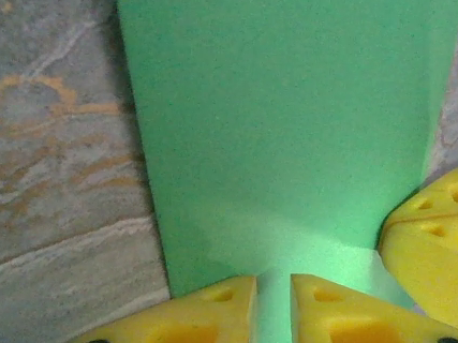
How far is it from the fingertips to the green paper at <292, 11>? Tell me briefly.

6.1cm.

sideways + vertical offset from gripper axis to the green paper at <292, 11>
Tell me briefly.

Move 0.4cm right and 6.0cm up.

